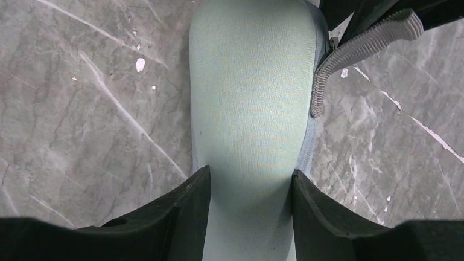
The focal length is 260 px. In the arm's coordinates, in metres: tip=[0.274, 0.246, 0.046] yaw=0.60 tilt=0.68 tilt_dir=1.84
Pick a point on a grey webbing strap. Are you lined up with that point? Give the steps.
Grey webbing strap: at (400, 26)
Spot straight below the gripper: (250, 176)
Offset right in the image: about 0.059 m
Offset up in the image: about 0.076 m
Image right, in the arm's axes = (cos(yaw), sin(yaw)) = (cos(0.60), sin(0.60)) = (0.825, 0.565)
Image up, in the arm's axes = (-sin(yaw), cos(yaw)) = (-0.565, 0.825)
Move = offset right * image right + offset up * image up = 0.059 * (0.825, 0.565) + 0.076 * (-0.565, 0.825) = (0.006, 0.096) m
Target = tip + move = (0.274, 0.246) + (0.006, 0.096) = (0.280, 0.342) m
Length of the move = sqrt(0.006^2 + 0.096^2) = 0.096 m
Lined up (within 0.02 m)? 0.096 >= 0.02, so no
